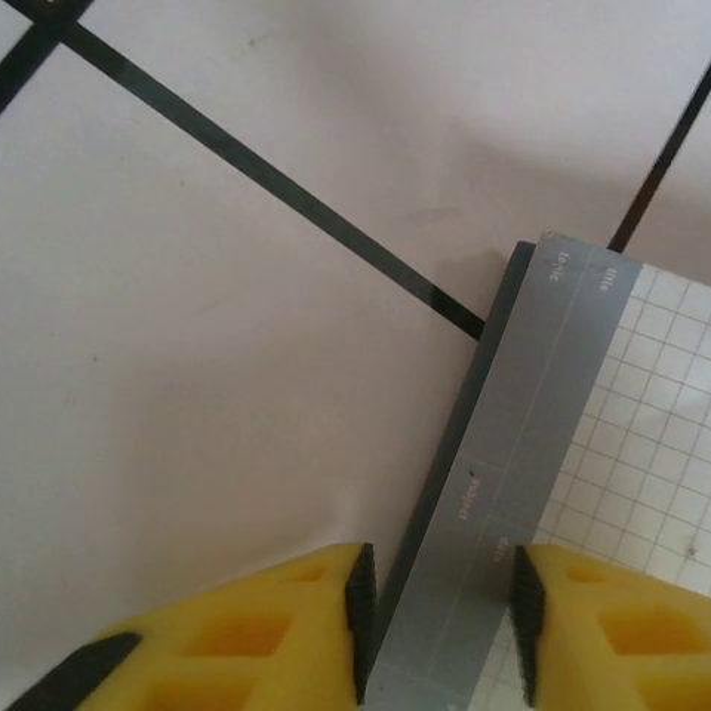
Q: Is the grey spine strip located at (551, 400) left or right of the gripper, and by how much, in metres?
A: 0.017 m right.
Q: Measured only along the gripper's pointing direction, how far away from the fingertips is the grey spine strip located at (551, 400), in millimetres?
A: 15 mm.
